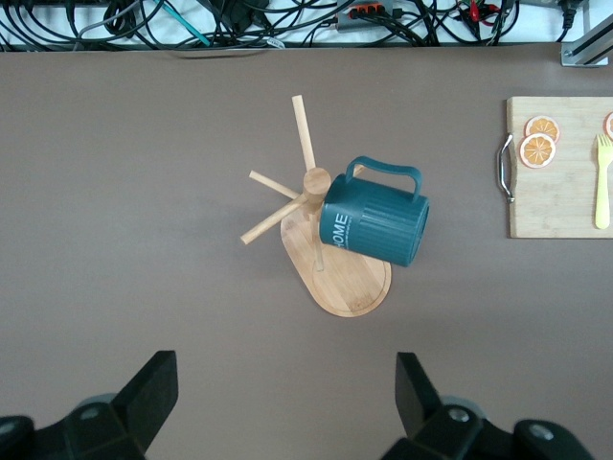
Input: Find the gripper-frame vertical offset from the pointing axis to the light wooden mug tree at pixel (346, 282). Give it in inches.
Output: down: 2.1
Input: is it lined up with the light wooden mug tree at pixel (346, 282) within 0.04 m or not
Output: No
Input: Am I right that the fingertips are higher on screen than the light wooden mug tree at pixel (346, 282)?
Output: No
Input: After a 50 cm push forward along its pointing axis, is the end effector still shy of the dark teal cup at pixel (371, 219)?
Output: No
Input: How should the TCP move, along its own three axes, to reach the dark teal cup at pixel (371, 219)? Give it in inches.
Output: right: 2.8, then up: 2.3, then forward: 8.0
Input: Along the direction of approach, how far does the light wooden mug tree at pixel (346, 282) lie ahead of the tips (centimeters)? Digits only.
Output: 43.5
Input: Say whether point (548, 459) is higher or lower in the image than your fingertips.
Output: Lower
